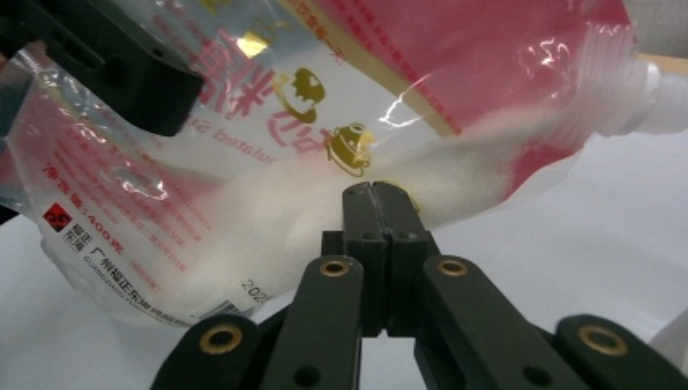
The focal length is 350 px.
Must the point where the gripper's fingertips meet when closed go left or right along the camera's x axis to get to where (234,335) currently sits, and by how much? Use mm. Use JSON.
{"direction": "left", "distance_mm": 26}

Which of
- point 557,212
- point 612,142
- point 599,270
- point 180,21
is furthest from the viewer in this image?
point 612,142

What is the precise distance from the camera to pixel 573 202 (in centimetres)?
22.4

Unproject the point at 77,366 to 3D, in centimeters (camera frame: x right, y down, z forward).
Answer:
(-16.7, 10.8, 22.0)

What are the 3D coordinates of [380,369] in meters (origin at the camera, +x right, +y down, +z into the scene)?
(0.019, 0.090, 0.181)

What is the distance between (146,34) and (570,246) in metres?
0.227

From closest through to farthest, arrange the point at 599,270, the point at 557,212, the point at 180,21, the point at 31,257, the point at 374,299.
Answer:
the point at 374,299 → the point at 180,21 → the point at 599,270 → the point at 557,212 → the point at 31,257

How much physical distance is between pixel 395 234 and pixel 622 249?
0.189 metres

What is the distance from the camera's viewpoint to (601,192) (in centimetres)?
22.4

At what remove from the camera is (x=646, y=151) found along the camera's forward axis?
238mm

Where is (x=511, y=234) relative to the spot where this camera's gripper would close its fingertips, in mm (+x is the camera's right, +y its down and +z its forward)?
(96, 18, 106)

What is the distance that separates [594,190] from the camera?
22.6 cm

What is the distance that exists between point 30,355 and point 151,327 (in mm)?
88

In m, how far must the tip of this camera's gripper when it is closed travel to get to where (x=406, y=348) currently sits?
0.107

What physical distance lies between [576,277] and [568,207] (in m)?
0.051

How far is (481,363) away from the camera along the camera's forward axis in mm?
48

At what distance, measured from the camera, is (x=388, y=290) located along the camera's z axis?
8.0 cm

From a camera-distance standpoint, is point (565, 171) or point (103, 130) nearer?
point (103, 130)

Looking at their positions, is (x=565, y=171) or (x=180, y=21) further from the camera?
(x=565, y=171)

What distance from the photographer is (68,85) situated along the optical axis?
11.8 centimetres

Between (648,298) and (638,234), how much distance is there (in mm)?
40

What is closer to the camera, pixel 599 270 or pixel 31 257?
pixel 599 270

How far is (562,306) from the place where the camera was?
0.599 ft

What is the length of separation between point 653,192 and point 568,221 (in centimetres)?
5.6

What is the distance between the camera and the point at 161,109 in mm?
98

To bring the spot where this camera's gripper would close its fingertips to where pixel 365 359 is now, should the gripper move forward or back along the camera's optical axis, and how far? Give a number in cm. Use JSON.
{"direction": "forward", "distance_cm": 7.3}

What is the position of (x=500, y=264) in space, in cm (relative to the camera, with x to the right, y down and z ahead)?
(9.2, 4.1, 20.6)
